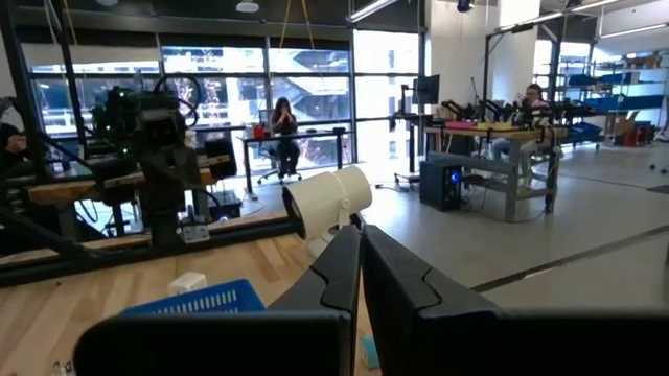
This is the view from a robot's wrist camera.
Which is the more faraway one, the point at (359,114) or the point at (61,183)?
point at (359,114)
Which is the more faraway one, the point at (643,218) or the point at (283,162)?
point at (283,162)
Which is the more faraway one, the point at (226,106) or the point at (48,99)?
point at (226,106)
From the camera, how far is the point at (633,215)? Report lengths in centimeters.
305
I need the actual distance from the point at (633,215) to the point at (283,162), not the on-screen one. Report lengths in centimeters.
356
